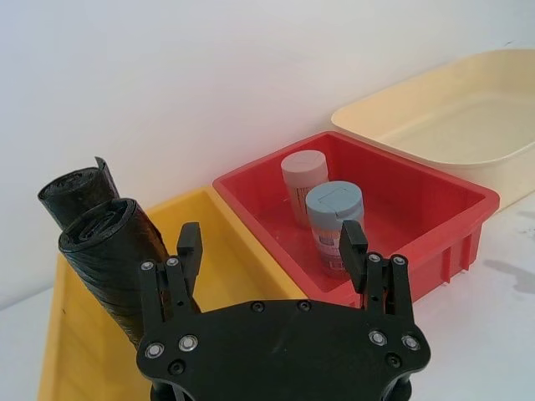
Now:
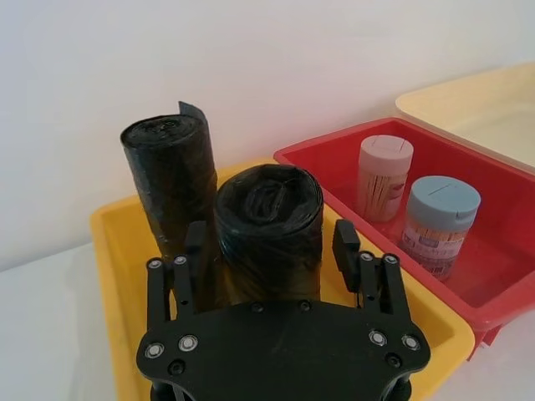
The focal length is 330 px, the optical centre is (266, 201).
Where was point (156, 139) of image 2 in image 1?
[60, 190]
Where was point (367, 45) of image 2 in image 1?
[292, 73]
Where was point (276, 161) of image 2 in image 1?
[214, 189]
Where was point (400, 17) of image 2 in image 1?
[319, 43]
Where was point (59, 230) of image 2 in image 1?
[46, 268]
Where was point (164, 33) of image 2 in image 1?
[100, 100]
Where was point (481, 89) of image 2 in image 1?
[426, 89]
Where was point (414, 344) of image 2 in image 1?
on the gripper
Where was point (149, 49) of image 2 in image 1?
[90, 114]
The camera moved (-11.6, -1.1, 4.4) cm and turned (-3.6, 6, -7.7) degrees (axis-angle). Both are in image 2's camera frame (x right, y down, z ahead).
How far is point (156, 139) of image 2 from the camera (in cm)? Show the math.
In image 1: (60, 190)
Lens distortion: small
Without the rotation = (60, 190) rotated by (3.6, -6, 7.7) degrees = (12, 135)
Parallax in x = 12 - 156 = -144 px
Pixels from centre = 12 - 266 = -254 px
Depth = (focal length * move right - pixels from centre * move ahead) / parallax = (330 * (-11.6) - (-254) * 4.4) / (-144) = (-3828 - (-1117.6)) / (-144) = -2710.4 / (-144) = 18.8 cm
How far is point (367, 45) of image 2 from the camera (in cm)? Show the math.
In image 1: (292, 73)
Lens distortion: small
Without the rotation = (292, 73) rotated by (3.6, -6, 7.7) degrees = (276, 52)
Parallax in x = 276 - 367 = -91 px
Pixels from centre = 276 - 266 = 10 px
Depth = (focal length * move right - pixels from centre * move ahead) / parallax = (330 * (-11.6) - 10 * 4.4) / (-91) = (-3828 - 44) / (-91) = -3872 / (-91) = 42.5 cm
